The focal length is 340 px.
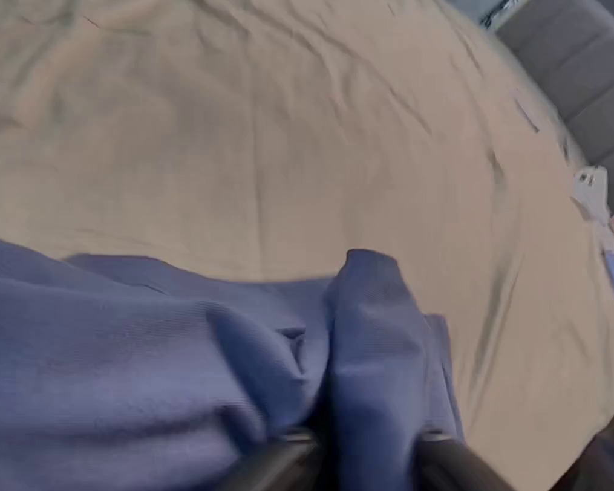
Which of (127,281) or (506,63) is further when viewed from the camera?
(506,63)

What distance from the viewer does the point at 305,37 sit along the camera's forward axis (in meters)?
0.298

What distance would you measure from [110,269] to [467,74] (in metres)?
0.600

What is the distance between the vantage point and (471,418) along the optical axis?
0.591 feet

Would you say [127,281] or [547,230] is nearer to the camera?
[127,281]

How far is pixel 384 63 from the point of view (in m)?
0.353

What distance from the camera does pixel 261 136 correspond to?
0.210 meters

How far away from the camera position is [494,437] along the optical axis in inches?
7.10

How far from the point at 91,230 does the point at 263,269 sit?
0.276 feet

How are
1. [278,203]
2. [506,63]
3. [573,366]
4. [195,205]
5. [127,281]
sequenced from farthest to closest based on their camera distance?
1. [506,63]
2. [573,366]
3. [278,203]
4. [195,205]
5. [127,281]

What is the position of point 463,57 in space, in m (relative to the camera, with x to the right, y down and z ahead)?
(0.281, -0.365, 0.546)

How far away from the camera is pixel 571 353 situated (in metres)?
0.272

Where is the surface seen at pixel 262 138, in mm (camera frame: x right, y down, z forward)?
(-29, -67, 210)

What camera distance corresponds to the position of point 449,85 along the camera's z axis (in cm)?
42.5

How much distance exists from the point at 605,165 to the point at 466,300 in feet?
2.504

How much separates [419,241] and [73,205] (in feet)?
0.693

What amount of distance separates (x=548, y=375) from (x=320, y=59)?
1.158 ft

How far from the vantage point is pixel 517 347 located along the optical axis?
0.766 feet

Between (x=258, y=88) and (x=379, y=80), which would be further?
(x=379, y=80)

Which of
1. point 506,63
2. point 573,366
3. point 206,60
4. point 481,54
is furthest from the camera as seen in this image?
point 506,63

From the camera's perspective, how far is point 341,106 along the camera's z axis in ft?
0.880

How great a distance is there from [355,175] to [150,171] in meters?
0.134

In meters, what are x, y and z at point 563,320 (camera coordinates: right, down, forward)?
(0.270, 0.079, 0.291)
